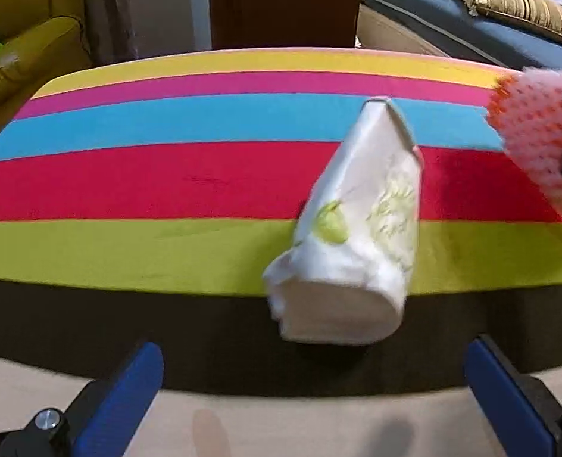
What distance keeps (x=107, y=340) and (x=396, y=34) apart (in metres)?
1.56

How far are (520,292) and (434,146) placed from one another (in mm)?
113

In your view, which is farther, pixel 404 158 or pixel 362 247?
pixel 404 158

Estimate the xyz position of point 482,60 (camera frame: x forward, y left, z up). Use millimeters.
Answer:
(966, -638, 554)

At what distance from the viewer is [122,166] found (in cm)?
21.3

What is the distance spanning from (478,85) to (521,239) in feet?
0.63

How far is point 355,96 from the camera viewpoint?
0.851 ft

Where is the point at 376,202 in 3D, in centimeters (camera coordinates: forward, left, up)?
(12.3, -3.3, 0.9)

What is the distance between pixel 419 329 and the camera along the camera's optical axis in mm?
137

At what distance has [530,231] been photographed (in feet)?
0.56

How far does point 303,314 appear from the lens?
12.0cm

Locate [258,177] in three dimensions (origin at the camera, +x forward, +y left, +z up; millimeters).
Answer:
(200, 13, 28)

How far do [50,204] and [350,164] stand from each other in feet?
0.60

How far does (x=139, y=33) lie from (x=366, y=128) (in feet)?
4.83

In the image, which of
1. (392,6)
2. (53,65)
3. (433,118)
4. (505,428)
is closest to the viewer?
(505,428)

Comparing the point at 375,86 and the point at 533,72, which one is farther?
the point at 375,86

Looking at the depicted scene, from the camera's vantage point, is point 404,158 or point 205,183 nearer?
point 404,158

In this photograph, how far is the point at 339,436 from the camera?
0.11 m

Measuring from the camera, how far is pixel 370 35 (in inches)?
58.37

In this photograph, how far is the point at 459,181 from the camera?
19.6 centimetres

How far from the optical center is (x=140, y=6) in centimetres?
115.8

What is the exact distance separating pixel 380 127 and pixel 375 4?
5.433 feet

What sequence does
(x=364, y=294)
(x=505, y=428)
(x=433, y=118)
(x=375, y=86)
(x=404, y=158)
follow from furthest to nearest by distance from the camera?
(x=375, y=86) → (x=433, y=118) → (x=404, y=158) → (x=364, y=294) → (x=505, y=428)
